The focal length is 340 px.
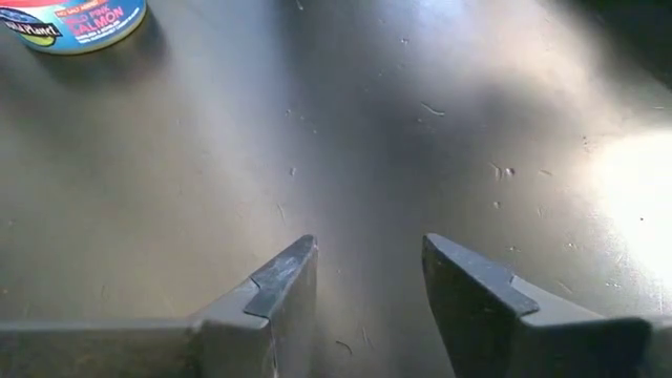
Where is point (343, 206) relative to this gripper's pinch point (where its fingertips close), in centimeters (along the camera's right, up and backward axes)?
(-0.9, 1.1, -5.1)

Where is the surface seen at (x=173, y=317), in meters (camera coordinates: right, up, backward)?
(-0.067, -0.051, -0.134)

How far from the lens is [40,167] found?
166 millimetres

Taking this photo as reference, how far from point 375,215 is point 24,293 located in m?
0.149

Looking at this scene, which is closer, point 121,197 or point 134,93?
point 121,197

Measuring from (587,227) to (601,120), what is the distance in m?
0.074

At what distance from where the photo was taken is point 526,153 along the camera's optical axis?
0.589 feet

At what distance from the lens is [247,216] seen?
15.7 cm

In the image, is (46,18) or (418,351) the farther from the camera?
(46,18)

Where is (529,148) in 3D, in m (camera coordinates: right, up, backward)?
(0.101, 0.022, -0.181)

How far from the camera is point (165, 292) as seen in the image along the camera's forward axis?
0.139 metres

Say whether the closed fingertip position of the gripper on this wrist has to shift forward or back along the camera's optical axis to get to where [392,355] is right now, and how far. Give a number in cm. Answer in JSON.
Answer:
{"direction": "forward", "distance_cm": 2.1}

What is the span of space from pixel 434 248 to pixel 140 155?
0.501 ft

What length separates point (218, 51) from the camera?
0.210 m

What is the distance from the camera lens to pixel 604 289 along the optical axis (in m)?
0.145

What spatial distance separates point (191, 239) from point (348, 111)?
4.08 inches

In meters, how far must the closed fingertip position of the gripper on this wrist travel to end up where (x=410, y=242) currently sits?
0.049

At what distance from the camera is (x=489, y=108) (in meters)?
0.194

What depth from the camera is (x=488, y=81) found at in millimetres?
205

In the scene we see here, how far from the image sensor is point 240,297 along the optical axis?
6.5 cm

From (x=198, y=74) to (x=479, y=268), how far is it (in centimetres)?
18.9

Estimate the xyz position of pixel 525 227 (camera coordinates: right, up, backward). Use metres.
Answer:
(0.086, -0.017, -0.159)

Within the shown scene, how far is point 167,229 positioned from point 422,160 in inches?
4.98

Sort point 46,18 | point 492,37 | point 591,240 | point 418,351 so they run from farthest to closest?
point 492,37 → point 46,18 → point 591,240 → point 418,351

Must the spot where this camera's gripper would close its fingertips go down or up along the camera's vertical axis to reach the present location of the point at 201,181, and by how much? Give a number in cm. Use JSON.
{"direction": "up", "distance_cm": 2.3}

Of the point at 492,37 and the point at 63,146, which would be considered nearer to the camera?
the point at 63,146

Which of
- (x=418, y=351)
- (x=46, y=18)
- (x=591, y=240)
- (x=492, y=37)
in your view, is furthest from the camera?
(x=492, y=37)
